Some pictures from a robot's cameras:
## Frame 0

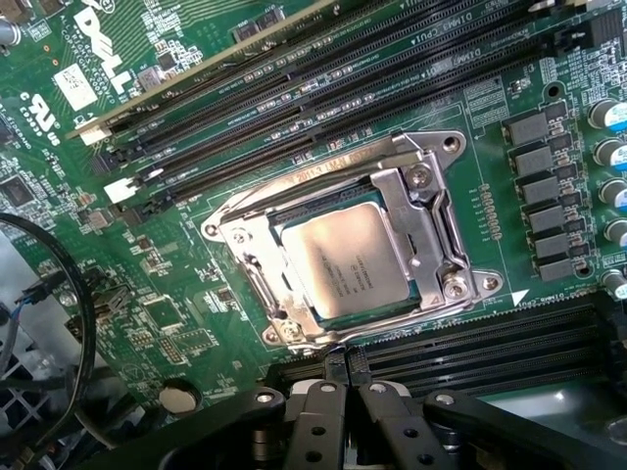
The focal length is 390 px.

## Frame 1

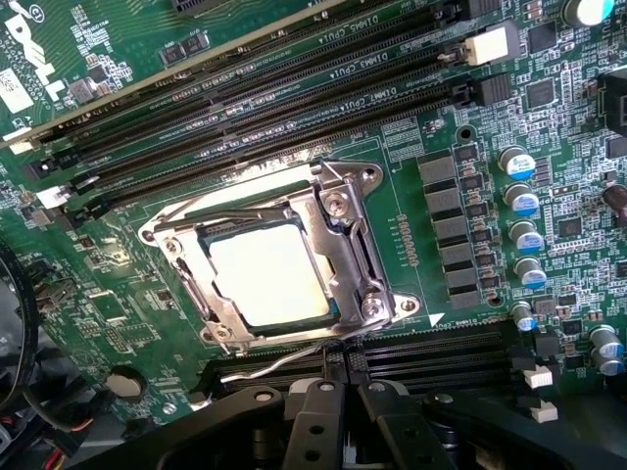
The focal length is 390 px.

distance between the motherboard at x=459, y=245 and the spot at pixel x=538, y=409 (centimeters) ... 7.3
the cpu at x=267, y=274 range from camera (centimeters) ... 14.9
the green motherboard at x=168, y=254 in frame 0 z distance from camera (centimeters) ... 16.3
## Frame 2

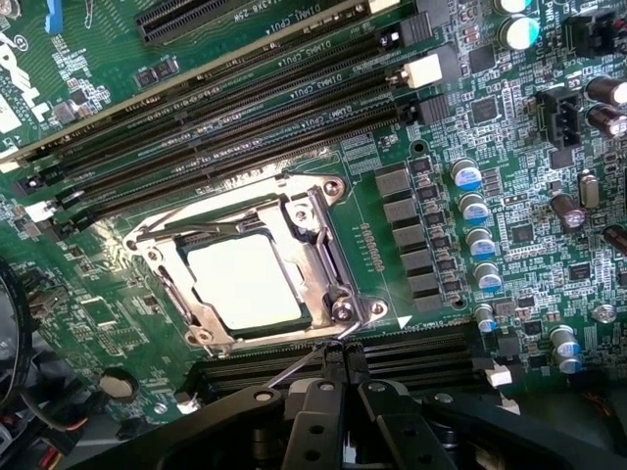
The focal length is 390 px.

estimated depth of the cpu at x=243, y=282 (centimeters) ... 15.8
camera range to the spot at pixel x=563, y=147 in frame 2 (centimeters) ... 10.8
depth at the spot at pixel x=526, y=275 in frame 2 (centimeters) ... 14.2
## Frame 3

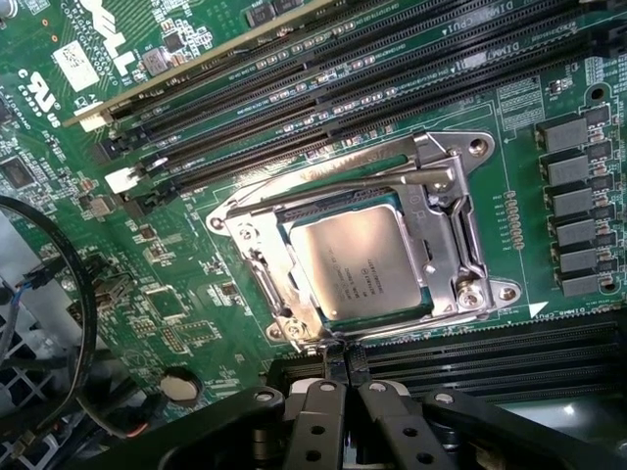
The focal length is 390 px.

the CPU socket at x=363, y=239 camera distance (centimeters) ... 13.0
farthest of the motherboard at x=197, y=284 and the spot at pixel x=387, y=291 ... motherboard at x=197, y=284
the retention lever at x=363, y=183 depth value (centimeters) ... 12.4
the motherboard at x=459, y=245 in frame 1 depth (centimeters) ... 13.0
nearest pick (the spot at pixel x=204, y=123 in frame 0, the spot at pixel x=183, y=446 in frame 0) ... spot at pixel x=183, y=446 in frame 0
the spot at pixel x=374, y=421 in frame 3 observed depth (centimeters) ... 8.9
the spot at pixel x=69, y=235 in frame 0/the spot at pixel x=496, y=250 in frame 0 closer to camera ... spot at pixel x=496, y=250 in frame 0
